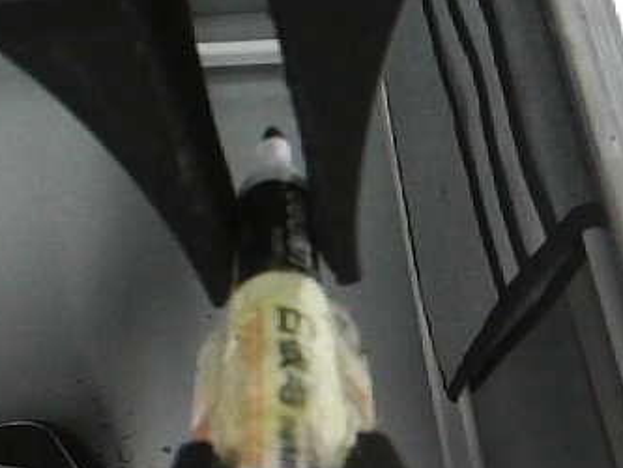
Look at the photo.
I need the actual distance from the spot at (107, 21) to the spot at (120, 330), not the on-screen one.

105.8 cm

quick q: the spot at (528, 304) under 100 cm from the cam?

Yes

Work out how far the spot at (107, 21) is from the camera's viewpoint.

11.4 cm

distance from camera to the spot at (15, 182)?

122.2 cm

how much further is the spot at (429, 341) than the spot at (438, 32) from the cam

10.7 cm

Find the distance between the spot at (266, 253) and the camera.

14.4 cm

How far does the spot at (120, 330) lie from the point of view of this shot?

113.9 cm

Between the spot at (266, 253) and the spot at (429, 341), how far is it?

57.4 cm

